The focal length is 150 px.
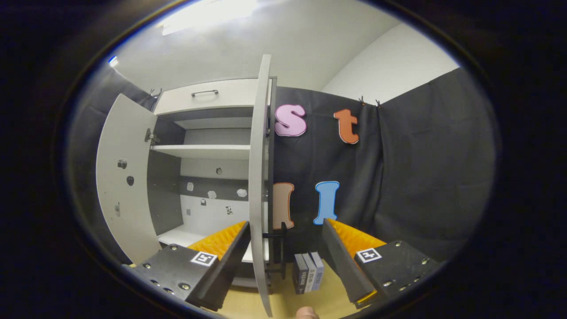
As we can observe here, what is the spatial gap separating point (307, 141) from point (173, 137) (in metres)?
0.692

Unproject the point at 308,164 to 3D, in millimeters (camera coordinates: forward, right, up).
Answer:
(714, 124, -10)

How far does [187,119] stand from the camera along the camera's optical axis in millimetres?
461

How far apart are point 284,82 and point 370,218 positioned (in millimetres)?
2122

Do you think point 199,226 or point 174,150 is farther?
point 199,226

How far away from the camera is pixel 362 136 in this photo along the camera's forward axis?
0.743 metres

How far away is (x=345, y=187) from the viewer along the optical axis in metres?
0.699

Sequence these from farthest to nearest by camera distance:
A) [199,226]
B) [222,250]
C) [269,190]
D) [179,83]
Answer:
[179,83]
[199,226]
[269,190]
[222,250]

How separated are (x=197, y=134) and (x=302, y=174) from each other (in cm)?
60.1

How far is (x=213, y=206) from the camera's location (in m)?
0.644

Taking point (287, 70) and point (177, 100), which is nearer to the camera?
point (177, 100)

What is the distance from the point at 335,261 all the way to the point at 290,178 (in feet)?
2.027

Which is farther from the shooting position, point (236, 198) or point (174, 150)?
point (236, 198)

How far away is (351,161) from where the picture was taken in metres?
0.723

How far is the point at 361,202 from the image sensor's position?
667mm

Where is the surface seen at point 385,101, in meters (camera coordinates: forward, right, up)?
(0.800, 0.783, 0.541)

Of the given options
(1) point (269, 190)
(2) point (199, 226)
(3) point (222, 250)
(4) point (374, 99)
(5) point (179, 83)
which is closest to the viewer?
(3) point (222, 250)

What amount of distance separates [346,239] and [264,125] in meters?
0.164

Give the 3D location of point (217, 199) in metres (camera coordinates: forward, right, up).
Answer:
(0.651, -0.346, -0.215)

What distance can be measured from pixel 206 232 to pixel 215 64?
2.025 m

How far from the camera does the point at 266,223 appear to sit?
0.352 meters

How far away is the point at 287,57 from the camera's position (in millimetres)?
1288

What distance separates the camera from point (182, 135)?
0.608 m
